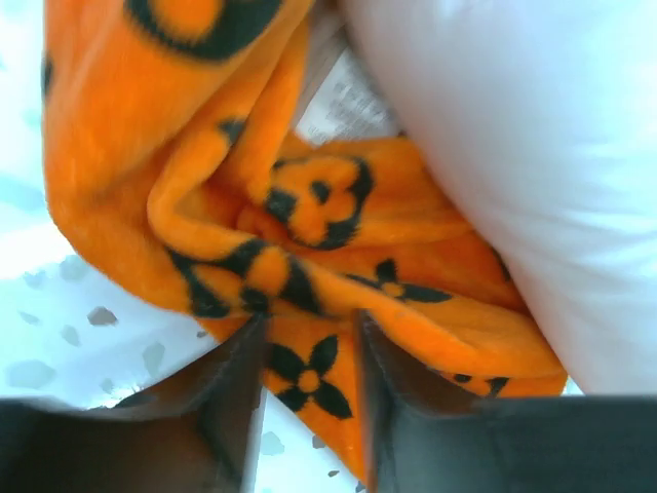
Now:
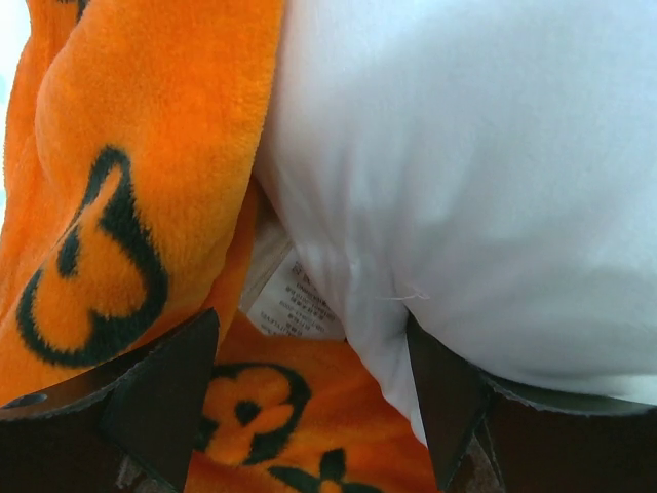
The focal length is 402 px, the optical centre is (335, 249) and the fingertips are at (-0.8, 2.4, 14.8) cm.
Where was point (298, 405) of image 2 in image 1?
[361, 197]
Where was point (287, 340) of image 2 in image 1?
[340, 144]
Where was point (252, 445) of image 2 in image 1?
[325, 228]
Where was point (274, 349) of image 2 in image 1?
[330, 150]
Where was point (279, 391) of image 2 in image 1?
[345, 177]
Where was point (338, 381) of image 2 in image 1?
[396, 172]
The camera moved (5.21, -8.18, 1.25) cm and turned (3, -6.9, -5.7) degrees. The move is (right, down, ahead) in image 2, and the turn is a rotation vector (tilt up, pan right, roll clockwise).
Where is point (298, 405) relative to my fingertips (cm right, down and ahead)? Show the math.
Match in image 1: (361, 197)
Lens distortion: small
Corrected for the turn = (361, 197) rotated by (-3, 6.9, 5.7) degrees = (414, 223)
Parallax in y = 223 - 405 = -182 px
Pixels from centre = 223 - 249 = -26 px
Depth = (focal length · move down - pixels from centre · move ahead) / parallax = (402 · (-8.18) - (-26) · 1.25) / (-182) = (-3288.36 - (-32.5)) / (-182) = -3255.86 / (-182) = 17.9 cm
Right of the camera = (x - centre x) · depth / focal length = (298 - 335) · 17.9 / 402 = -1.6 cm
Down from the camera = (y - centre y) · depth / focal length = (405 - 249) · 17.9 / 402 = 6.9 cm
Offset = (right, down, depth) - fingertips = (-1.6, 6.9, 17.9) - (-0.8, 2.4, 14.8) = (-0.8, 4.5, 3.1) cm
Would closing now pinch that exact spot? no
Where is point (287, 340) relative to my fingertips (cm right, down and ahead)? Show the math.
Match in image 1: (340, 144)
Lens distortion: small
Corrected for the turn = (340, 144) rotated by (-3, 6.9, 5.7) degrees = (398, 169)
Parallax in y = 169 - 340 = -171 px
Pixels from centre = 169 - 249 = -80 px
Depth = (focal length · move down - pixels from centre · move ahead) / parallax = (402 · (-8.18) - (-80) · 1.25) / (-171) = (-3288.36 - (-100)) / (-171) = -3188.36 / (-171) = 18.6 cm
Right of the camera = (x - centre x) · depth / focal length = (287 - 335) · 18.6 / 402 = -2.2 cm
Down from the camera = (y - centre y) · depth / focal length = (340 - 249) · 18.6 / 402 = 4.2 cm
Offset = (right, down, depth) - fingertips = (-2.2, 4.2, 18.6) - (-0.8, 2.4, 14.8) = (-1.4, 1.8, 3.8) cm
Would closing now pinch that exact spot? no
